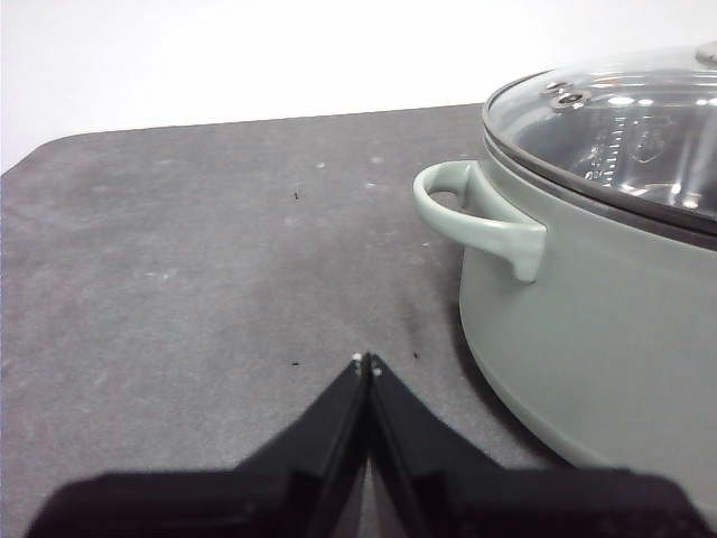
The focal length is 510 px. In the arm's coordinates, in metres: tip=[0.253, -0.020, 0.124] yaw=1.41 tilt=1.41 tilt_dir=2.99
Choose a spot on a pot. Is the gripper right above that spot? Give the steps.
Pot: at (586, 226)
Spot straight below the gripper: below the picture
Gap right in the picture ≈ 0.077 m
Gap up in the picture ≈ 0.059 m
Picture right, in the arm's axes = (cos(yaw), sin(yaw)) = (cos(1.41), sin(1.41)) = (0.160, 0.987)
Picture up, in the arm's axes = (-sin(yaw), cos(yaw)) = (-0.987, 0.160)
Move = gap right × picture right + gap up × picture up = 0.077 × (0.160, 0.987) + 0.059 × (-0.987, 0.160) = (-0.046, 0.085) m
Target = tip + move = (0.253, -0.020) + (-0.046, 0.085) = (0.207, 0.065) m
Distance to move = √((-0.046)² + 0.085²) = 0.097 m
Lined up (within 0.02 m)? 0.097 ≥ 0.02, so no
